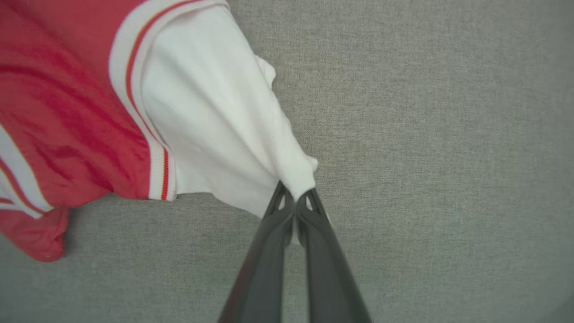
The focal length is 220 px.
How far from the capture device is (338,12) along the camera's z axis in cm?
14.8

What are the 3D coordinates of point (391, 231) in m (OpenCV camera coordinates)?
(0.074, 0.050, 0.152)

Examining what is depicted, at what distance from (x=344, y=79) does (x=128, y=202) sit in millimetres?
165

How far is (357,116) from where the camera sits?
0.15 metres

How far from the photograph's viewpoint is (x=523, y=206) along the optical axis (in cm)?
15.9

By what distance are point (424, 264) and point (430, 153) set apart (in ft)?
0.26

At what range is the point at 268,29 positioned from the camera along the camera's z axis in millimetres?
144

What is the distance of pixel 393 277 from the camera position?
155 mm

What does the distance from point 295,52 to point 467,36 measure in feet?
0.43

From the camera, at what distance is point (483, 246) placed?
0.520 ft

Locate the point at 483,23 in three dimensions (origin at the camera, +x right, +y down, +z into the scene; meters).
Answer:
(0.150, -0.104, 0.159)

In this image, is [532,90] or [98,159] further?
[532,90]

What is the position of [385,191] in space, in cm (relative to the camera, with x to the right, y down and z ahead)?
(6.9, 2.1, 15.1)

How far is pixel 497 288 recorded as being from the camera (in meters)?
0.16

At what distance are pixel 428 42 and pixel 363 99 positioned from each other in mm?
66

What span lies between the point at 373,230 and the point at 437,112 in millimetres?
94

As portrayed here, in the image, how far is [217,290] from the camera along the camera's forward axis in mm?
151

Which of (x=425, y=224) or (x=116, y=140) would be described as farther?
(x=425, y=224)

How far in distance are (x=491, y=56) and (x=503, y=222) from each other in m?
0.12

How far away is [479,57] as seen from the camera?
157 mm

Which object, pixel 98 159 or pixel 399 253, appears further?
pixel 399 253
